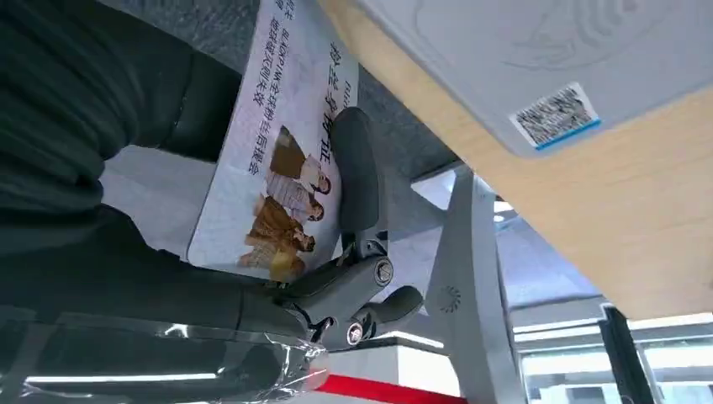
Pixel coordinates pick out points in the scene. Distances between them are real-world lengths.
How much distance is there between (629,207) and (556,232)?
46 mm

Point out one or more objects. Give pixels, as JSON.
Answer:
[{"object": "card", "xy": [277, 161]}]

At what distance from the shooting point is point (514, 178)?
0.20 m

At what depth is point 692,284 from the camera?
1.175 feet

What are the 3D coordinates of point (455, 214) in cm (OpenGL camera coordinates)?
(35.6, -3.4, -131.9)

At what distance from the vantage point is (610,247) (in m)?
0.28

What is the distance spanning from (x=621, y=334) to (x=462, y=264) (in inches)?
100.81

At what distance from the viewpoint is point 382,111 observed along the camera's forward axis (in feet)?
3.68

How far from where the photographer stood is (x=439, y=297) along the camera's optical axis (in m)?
1.24

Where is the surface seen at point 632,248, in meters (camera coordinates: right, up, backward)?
(0.214, -0.034, -0.279)

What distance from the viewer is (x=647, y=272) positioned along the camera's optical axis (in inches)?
12.90

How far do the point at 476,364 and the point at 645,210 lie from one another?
38.94 inches

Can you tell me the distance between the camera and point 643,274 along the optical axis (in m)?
0.33

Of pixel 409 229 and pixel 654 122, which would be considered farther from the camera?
pixel 409 229

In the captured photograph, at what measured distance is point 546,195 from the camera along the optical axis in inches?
8.39

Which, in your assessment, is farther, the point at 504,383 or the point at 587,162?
the point at 504,383

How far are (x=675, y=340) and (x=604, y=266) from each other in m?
3.51

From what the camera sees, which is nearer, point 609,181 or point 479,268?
point 609,181
